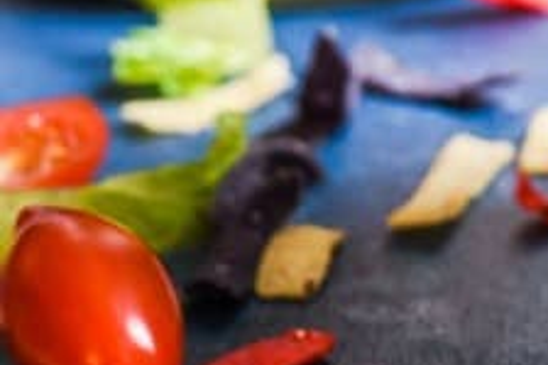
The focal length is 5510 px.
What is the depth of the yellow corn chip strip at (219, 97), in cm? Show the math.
Edge pixels: (128, 127), (292, 73)
Actual span ≈ 2.3 cm
Span in the image = sqrt((292 - 128)^2 + (127 - 73)^2) = 173 px
Depth = focal length * actual span / span in the image = 5510 * 2.3 / 173 = 73.3 cm
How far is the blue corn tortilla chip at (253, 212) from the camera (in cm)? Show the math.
Edge pixels: (293, 136), (198, 304)
Actual span ≈ 2.4 cm
Span in the image = sqrt((293 - 198)^2 + (304 - 136)^2) = 193 px
Depth = focal length * actual span / span in the image = 5510 * 2.4 / 193 = 68.5 cm
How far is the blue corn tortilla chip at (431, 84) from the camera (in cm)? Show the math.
Edge pixels: (348, 53), (513, 86)
Actual span ≈ 2.3 cm
Span in the image = sqrt((513 - 348)^2 + (86 - 53)^2) = 168 px
Depth = focal length * actual span / span in the image = 5510 * 2.3 / 168 = 75.4 cm
